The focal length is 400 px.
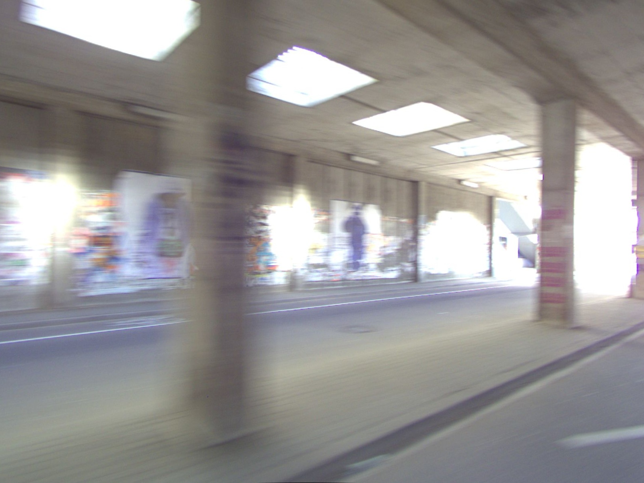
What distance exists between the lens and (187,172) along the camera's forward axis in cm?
275

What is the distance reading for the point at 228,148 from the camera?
9.48ft

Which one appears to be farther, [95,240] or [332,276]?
[332,276]

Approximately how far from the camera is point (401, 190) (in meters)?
17.9

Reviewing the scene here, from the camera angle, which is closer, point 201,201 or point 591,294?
point 201,201

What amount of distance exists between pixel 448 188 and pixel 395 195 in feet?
14.2

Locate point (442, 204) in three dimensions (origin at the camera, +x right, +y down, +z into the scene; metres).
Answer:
(6.04, -1.77, 20.07)

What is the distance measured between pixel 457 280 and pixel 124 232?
47.8 feet

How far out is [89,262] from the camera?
957cm

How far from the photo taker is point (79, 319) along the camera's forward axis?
326 inches

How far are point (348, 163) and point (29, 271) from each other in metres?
10.6

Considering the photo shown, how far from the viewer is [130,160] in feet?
33.3

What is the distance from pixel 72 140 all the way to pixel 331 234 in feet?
28.8

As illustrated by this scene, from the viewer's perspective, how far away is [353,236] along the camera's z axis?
1587cm

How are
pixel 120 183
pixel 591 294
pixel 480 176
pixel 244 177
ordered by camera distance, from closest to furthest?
1. pixel 244 177
2. pixel 120 183
3. pixel 591 294
4. pixel 480 176

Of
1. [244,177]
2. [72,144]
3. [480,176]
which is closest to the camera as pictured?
[244,177]

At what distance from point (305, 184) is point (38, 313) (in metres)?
8.77

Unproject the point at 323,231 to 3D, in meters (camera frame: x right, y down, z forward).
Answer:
(0.06, -0.36, 14.80)

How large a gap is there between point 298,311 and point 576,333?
556 cm

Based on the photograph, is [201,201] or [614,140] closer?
[201,201]

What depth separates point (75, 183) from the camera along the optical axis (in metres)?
9.35

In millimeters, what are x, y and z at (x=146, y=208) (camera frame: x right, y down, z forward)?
(-4694, -856, 10455)

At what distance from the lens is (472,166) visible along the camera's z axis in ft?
55.9
